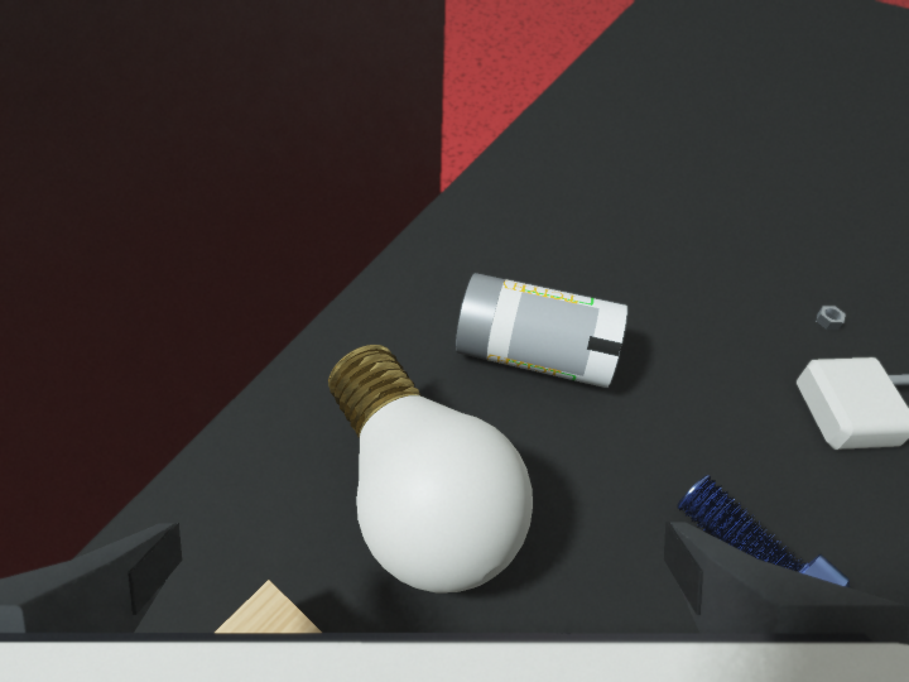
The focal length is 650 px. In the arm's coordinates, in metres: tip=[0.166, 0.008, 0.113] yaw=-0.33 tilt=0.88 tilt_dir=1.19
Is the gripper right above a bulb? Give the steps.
Bulb: at (429, 479)
Spot straight below the gripper: (421, 641)
Error right in the image ≈ 0.001 m
Error up in the image ≈ 0.027 m
Image right, in the arm's axes = (cos(yaw), sin(yaw)) = (cos(-0.33), sin(-0.33)) = (0.946, -0.324)
Image up, in the arm's axes = (-sin(yaw), cos(yaw)) = (0.324, 0.946)
Move = error right × image right + error up × image up = 0.001 × (0.946, -0.324) + 0.027 × (0.324, 0.946) = (0.010, 0.025) m
Goal = tip + move = (0.166, 0.008) + (0.010, 0.025) = (0.176, 0.033) m
Distance to move = √(0.010² + 0.025²) = 0.027 m
Lined up (within 0.02 m)? 0.027 ≥ 0.02, so no
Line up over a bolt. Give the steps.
Bolt: at (746, 534)
Spot straight below the gripper: (421, 641)
Error right in the image ≈ 0.101 m
Error up in the image ≈ 0.028 m
Image right, in the arm's axes = (cos(yaw), sin(yaw)) = (cos(-0.33), sin(-0.33)) = (0.946, -0.324)
Image up, in the arm's axes = (-sin(yaw), cos(yaw)) = (0.324, 0.946)
Move = error right × image right + error up × image up = 0.101 × (0.946, -0.324) + 0.028 × (0.324, 0.946) = (0.105, -0.006) m
Goal = tip + move = (0.166, 0.008) + (0.105, -0.006) = (0.271, 0.002) m
Distance to move = √(0.105² + (-0.006)²) = 0.105 m
Lined up already (within 0.02 m)? 0.105 ≥ 0.02, so no
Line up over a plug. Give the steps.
Plug: at (856, 403)
Spot straight below the gripper: (421, 641)
Error right in the image ≈ 0.158 m
Error up in the image ≈ 0.081 m
Image right, in the arm's axes = (cos(yaw), sin(yaw)) = (cos(-0.33), sin(-0.33)) = (0.946, -0.324)
Image up, in the arm's axes = (-sin(yaw), cos(yaw)) = (0.324, 0.946)
Move = error right × image right + error up × image up = 0.158 × (0.946, -0.324) + 0.081 × (0.324, 0.946) = (0.176, 0.025) m
Goal = tip + move = (0.166, 0.008) + (0.176, 0.025) = (0.342, 0.033) m
Distance to move = √(0.176² + 0.025²) = 0.178 m
Lined up already (within 0.02 m)? 0.178 ≥ 0.02, so no
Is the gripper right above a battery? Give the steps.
Battery: at (540, 330)
Spot straight below the gripper: (421, 641)
Error right in the image ≈ 0.041 m
Error up in the image ≈ 0.102 m
Image right, in the arm's axes = (cos(yaw), sin(yaw)) = (cos(-0.33), sin(-0.33)) = (0.946, -0.324)
Image up, in the arm's axes = (-sin(yaw), cos(yaw)) = (0.324, 0.946)
Move = error right × image right + error up × image up = 0.041 × (0.946, -0.324) + 0.102 × (0.324, 0.946) = (0.072, 0.083) m
Goal = tip + move = (0.166, 0.008) + (0.072, 0.083) = (0.238, 0.091) m
Distance to move = √(0.072² + 0.083²) = 0.110 m
Lined up (within 0.02 m)? 0.110 ≥ 0.02, so no
